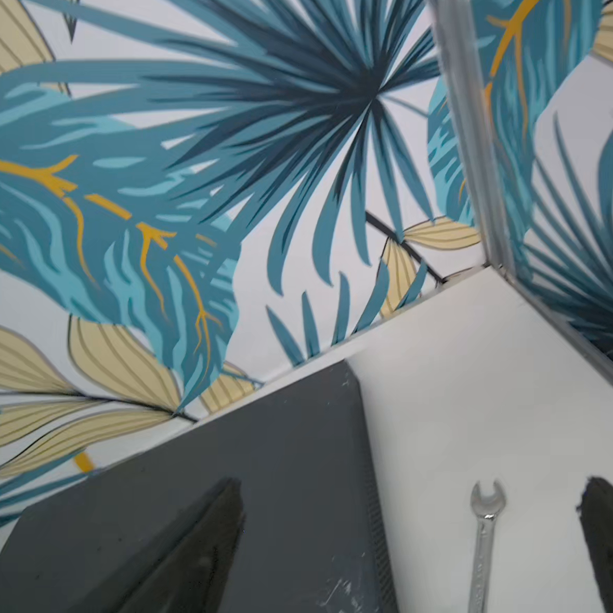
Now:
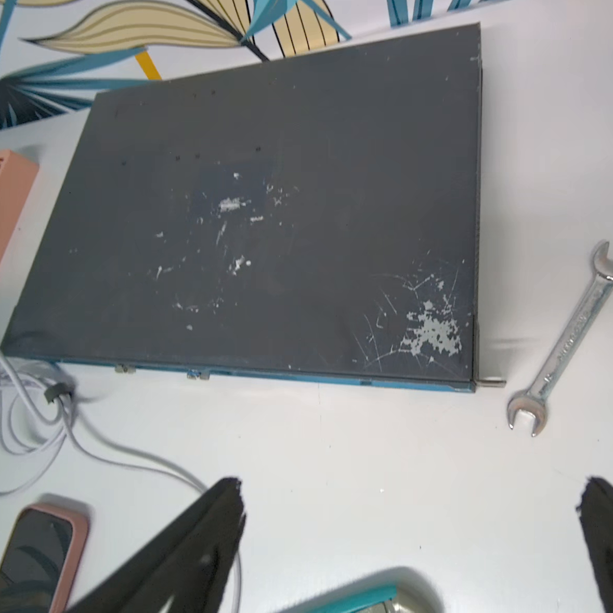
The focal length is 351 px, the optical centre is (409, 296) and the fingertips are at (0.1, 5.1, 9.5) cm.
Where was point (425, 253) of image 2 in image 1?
[331, 560]
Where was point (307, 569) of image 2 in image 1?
out of view
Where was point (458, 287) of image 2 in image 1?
[363, 584]
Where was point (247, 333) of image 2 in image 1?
out of view
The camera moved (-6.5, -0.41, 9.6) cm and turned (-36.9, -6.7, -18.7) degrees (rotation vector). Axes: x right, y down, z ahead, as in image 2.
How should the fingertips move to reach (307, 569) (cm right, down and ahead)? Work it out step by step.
In image 1: out of view, so can't triangulate
Depth by eye ≈ 25.5 cm
Right of the camera ≈ -7.4 cm
Down from the camera ≈ 18.6 cm
From the fingertips = (right, down, depth) - fingertips = (-7.4, 18.6, 25.5) - (0.1, 5.1, 9.5) = (-7.5, 13.5, 16.0) cm
If I closed now, would that point be between the fingertips? no
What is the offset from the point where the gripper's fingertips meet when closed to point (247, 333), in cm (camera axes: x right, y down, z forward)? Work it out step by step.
In image 1: out of view, so can't triangulate
Depth by eye ≈ 27.1 cm
Right of the camera ≈ -12.5 cm
Down from the camera ≈ 2.7 cm
From the fingertips = (right, down, depth) - fingertips = (-12.5, 2.7, 27.1) - (0.1, 5.1, 9.5) = (-12.6, -2.4, 17.6) cm
If I closed now, would that point be between the fingertips? no
